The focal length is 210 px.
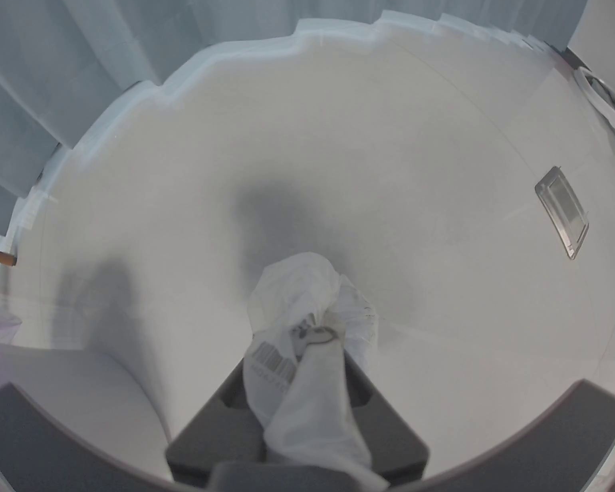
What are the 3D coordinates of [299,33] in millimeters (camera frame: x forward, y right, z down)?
(276, -11, -408)

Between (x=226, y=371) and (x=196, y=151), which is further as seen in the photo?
(x=196, y=151)

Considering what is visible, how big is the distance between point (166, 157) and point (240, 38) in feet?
0.85

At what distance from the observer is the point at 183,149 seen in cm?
21.8

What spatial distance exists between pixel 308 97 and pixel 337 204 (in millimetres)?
160

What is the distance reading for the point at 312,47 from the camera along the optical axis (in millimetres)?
262

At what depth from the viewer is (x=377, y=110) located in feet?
0.71

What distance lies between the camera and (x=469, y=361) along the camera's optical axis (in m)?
0.15

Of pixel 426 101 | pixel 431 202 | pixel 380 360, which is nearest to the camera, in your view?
pixel 380 360

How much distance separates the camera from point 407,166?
196mm

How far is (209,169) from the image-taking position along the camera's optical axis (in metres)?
0.21

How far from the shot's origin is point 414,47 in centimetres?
25.8

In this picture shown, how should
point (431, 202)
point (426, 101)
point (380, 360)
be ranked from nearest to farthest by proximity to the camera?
point (380, 360) < point (431, 202) < point (426, 101)

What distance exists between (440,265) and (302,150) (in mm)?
179

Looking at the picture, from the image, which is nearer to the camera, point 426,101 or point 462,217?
point 462,217

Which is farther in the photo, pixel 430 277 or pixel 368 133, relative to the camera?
pixel 368 133

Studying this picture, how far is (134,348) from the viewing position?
0.536 feet

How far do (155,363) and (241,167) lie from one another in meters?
0.22

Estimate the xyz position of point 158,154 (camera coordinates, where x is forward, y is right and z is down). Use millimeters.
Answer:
(219, -199, -118)

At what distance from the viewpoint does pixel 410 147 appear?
7.97 inches

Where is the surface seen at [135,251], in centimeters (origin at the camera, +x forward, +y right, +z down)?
(18.8, -19.3, 1.1)

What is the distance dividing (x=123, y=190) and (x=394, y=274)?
0.34m

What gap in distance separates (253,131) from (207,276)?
0.559 feet
